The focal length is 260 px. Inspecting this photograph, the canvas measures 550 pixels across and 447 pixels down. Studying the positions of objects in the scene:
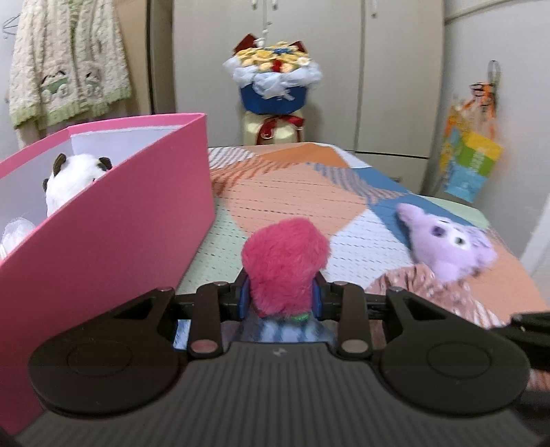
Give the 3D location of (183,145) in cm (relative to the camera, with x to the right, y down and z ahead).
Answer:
(-6.9, -4.8, 17.4)

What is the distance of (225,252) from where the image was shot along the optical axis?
8.77 inches

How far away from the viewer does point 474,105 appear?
54.3 centimetres

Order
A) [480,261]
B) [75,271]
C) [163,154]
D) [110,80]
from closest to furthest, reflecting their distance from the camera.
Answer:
[75,271] < [163,154] < [480,261] < [110,80]

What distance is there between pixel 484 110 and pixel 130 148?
81.7cm

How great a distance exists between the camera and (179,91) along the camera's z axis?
85.4 cm

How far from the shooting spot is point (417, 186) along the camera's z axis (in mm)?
1019

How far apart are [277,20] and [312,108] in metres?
0.357

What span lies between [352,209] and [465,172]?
0.518 meters

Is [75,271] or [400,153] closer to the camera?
[75,271]

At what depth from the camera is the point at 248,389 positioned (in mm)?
44

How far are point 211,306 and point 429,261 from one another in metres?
0.178

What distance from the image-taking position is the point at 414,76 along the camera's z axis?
775mm

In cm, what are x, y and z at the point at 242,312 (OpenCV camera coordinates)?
(-1.5, 4.3, 10.2)

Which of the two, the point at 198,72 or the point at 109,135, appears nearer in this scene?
the point at 109,135

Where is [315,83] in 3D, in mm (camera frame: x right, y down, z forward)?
(104, -350, 636)

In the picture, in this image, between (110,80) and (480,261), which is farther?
(110,80)

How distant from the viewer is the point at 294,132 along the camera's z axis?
73.1 cm

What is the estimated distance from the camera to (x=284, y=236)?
13.7 centimetres

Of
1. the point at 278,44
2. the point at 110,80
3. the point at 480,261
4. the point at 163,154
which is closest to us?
the point at 163,154

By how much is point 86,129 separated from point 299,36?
2.573ft

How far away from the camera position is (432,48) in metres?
0.702

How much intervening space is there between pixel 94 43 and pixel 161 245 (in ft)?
3.557
